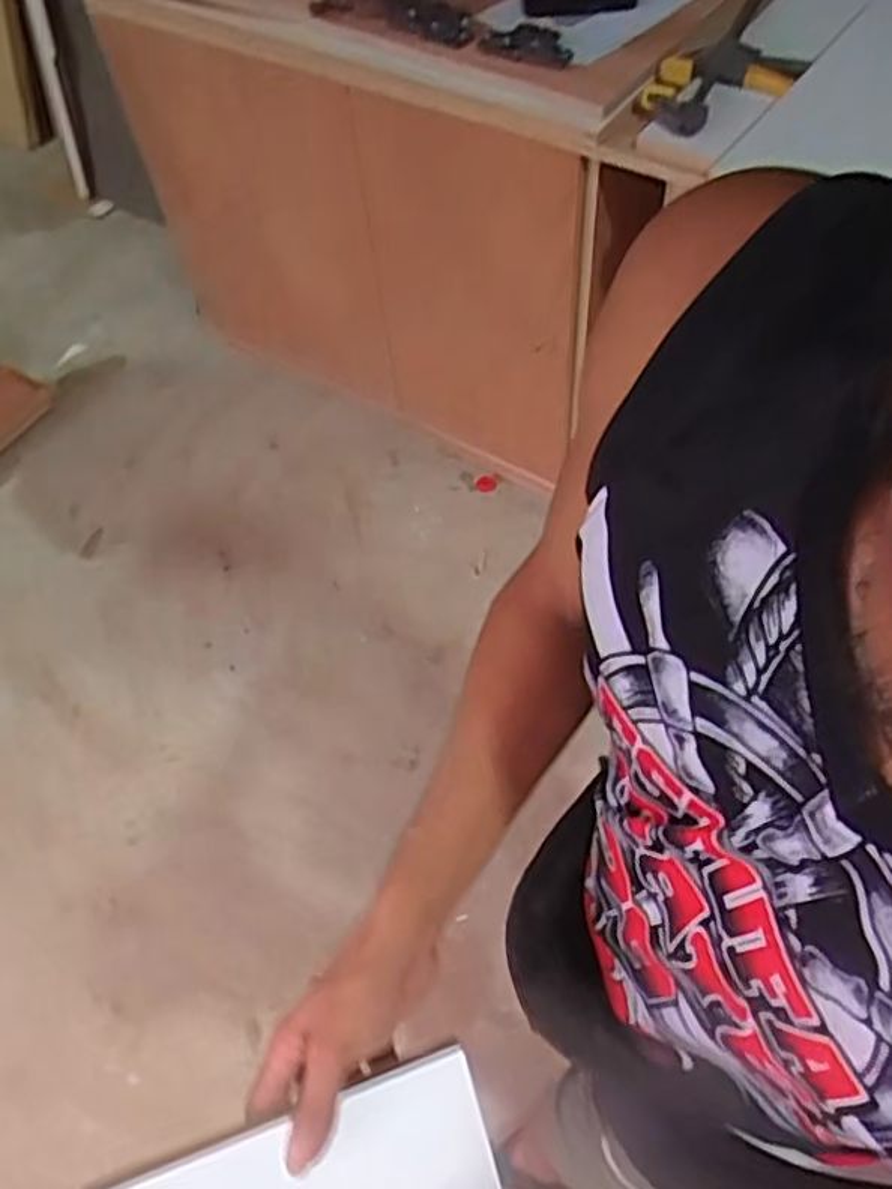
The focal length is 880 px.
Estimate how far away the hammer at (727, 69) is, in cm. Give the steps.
Edge pixels: (663, 128), (809, 61)
Real size across the view ≈ 21.5 cm
Size in pixels = √((809 - 663)² + (128 - 61)²) = 161 px
Depth = focal length · real size / size in pixels = 880 · 21.5 / 161 = 117.5 cm
